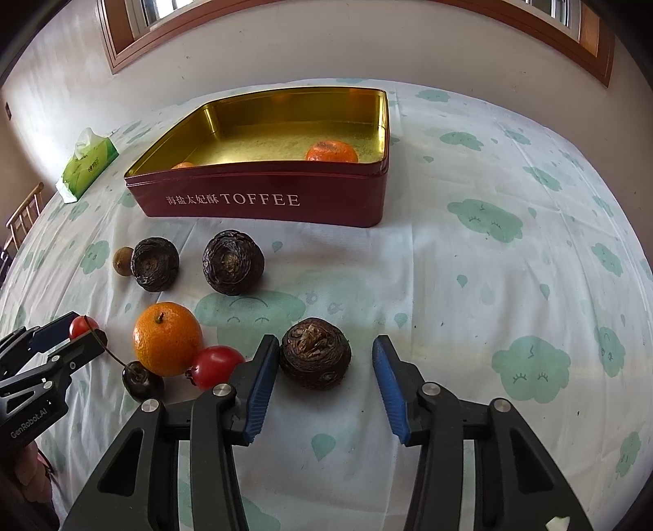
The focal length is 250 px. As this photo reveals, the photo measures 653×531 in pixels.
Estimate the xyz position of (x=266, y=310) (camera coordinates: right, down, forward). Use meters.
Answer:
(-0.034, 0.019, 0.143)

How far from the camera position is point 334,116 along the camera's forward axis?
0.259 meters

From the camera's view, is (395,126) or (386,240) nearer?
(386,240)

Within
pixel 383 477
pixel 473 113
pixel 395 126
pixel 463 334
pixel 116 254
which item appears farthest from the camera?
pixel 473 113

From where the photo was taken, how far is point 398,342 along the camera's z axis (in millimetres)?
127

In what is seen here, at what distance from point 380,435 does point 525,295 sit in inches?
5.18

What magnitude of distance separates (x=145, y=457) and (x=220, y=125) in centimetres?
36.8

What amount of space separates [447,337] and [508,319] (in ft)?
0.157

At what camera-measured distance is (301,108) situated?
0.839ft

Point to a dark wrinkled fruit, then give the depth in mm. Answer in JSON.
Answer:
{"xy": [315, 353], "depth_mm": 108}

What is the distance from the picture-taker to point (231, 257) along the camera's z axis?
136 mm

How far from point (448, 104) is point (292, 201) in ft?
1.199

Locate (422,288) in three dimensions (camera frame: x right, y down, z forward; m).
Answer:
(0.058, 0.007, 0.142)

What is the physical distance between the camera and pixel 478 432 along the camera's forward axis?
59 millimetres

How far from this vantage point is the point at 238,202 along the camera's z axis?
0.171 m

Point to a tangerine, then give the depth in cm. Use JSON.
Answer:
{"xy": [333, 151], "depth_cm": 17.2}

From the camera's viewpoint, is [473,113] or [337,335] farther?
[473,113]

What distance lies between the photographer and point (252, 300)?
147 millimetres

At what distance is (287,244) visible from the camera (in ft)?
0.548
